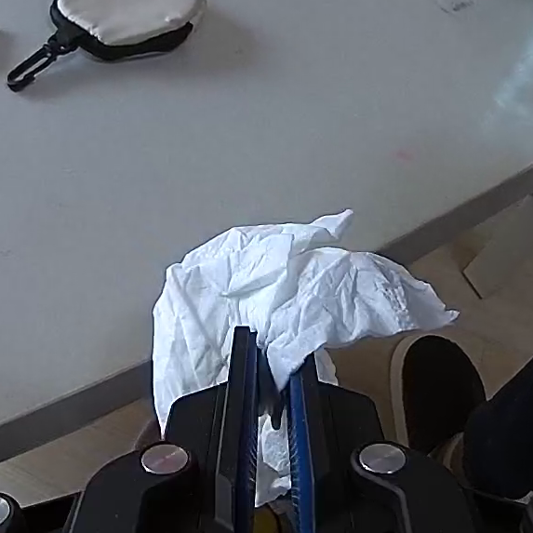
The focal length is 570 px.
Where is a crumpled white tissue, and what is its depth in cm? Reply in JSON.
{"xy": [293, 289], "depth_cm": 11.6}
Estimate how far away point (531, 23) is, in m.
0.41
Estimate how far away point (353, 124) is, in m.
0.31
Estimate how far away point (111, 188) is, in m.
0.26
